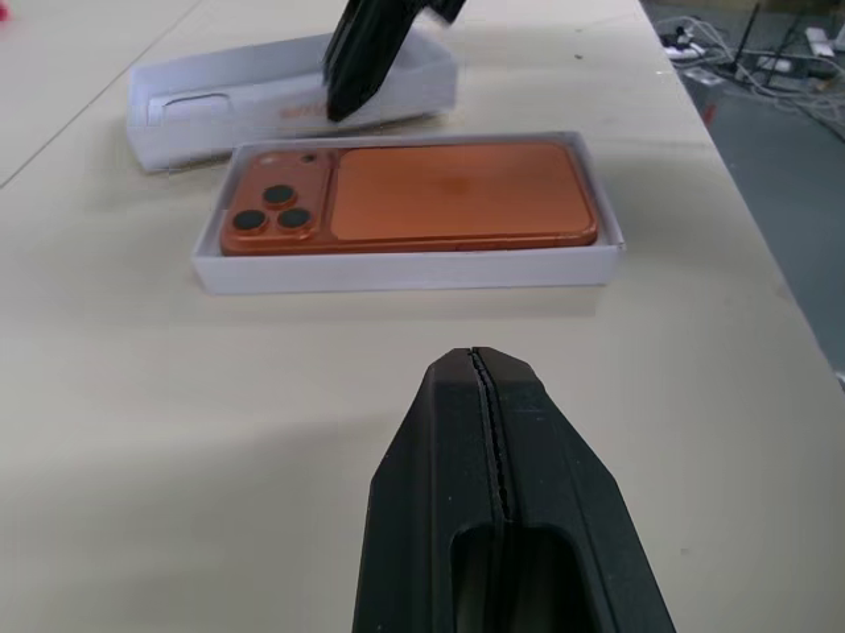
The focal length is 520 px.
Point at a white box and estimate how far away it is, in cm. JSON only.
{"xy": [573, 264], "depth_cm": 21.8}
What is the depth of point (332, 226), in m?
0.23
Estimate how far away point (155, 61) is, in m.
0.40
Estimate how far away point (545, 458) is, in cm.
6.5
